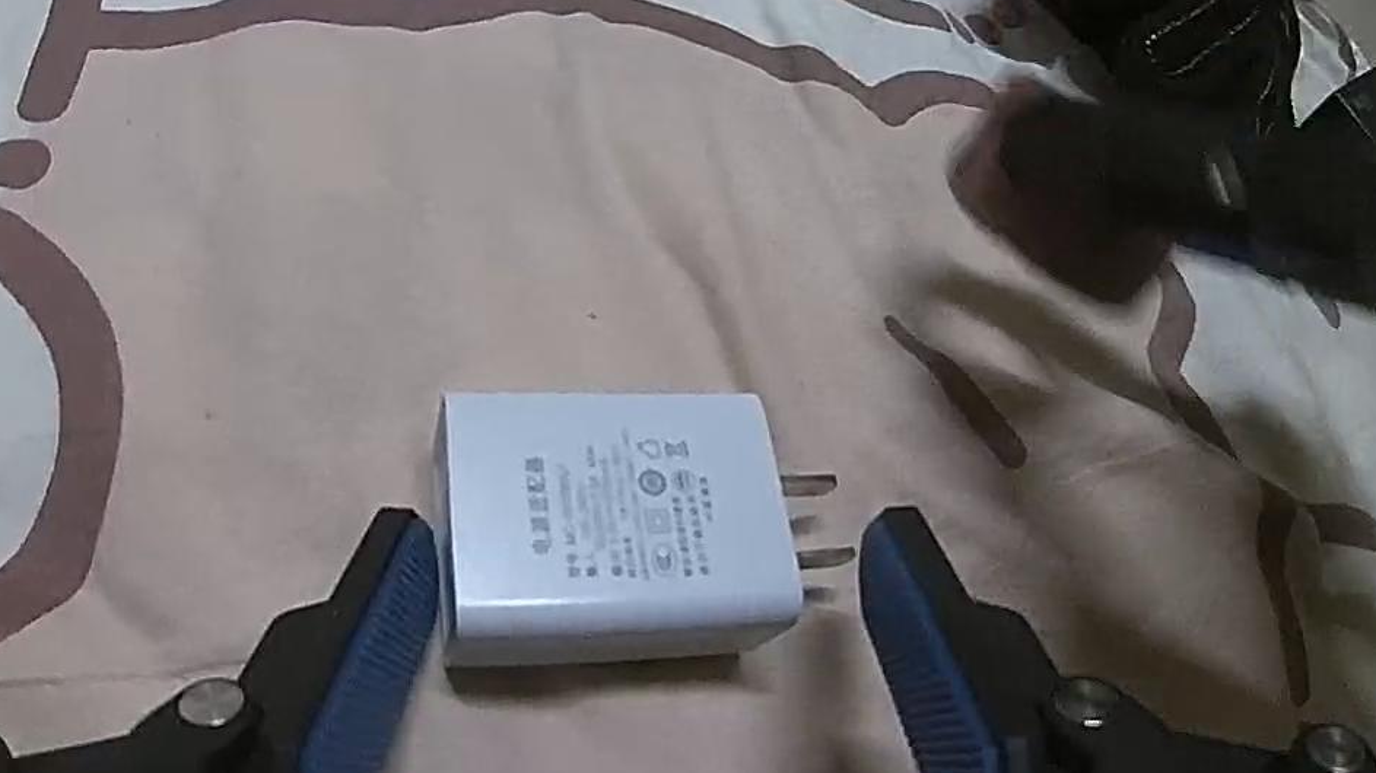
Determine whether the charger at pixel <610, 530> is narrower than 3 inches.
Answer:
Yes.
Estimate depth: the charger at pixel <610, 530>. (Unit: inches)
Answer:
Around 4.4 inches.
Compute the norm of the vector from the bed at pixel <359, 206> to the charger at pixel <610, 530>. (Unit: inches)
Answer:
Around 2.9 inches.
